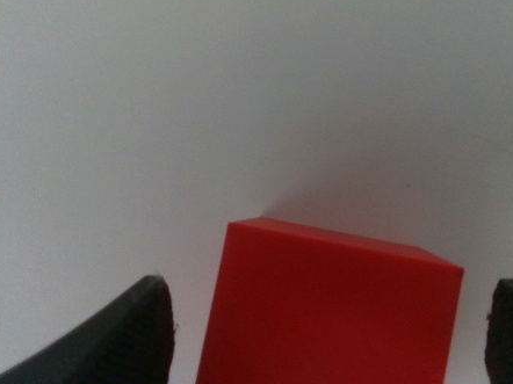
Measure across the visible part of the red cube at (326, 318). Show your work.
True size ≈ 4.9 cm
Edge pixels: (214, 297), (450, 341)
Apparent size = √((450 − 214)² + (341 − 297)²) = 240 px
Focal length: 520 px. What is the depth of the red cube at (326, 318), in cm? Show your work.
Distance = focal length × true size ÷ apparent size = 520 × 4.9 ÷ 240 = 10.6 cm
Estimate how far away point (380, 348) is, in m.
0.105
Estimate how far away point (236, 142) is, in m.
0.163
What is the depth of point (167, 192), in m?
0.162
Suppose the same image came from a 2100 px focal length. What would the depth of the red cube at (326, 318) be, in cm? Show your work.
Distance = focal length × true size ÷ apparent size = 2100 × 4.9 ÷ 240 = 42.9 cm
